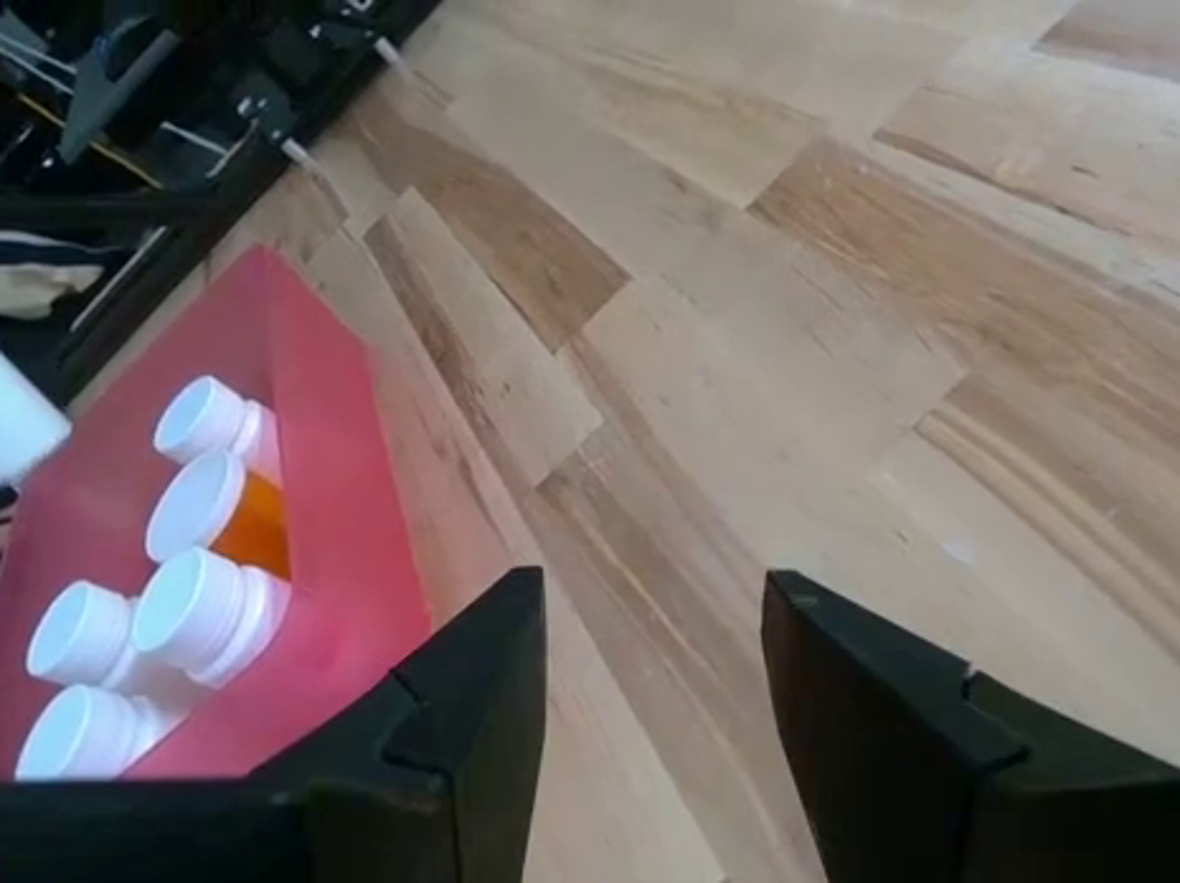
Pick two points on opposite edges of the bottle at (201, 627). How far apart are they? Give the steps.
Physical span: about 3.5 cm
Endpoints: (181, 669), (233, 564)
Span in the image = sqrt((233 - 181)^2 + (669 - 564)^2) = 117 px
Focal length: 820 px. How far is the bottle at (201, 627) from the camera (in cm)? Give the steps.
Depth = focal length * physical span / span in the image = 820 * 3.5 / 117 = 24.5 cm
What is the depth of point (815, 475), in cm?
22.9
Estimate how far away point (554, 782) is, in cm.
22.9
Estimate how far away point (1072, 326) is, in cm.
20.6
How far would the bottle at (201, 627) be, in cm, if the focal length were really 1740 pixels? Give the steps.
Depth = focal length * physical span / span in the image = 1740 * 3.5 / 117 = 52.1 cm
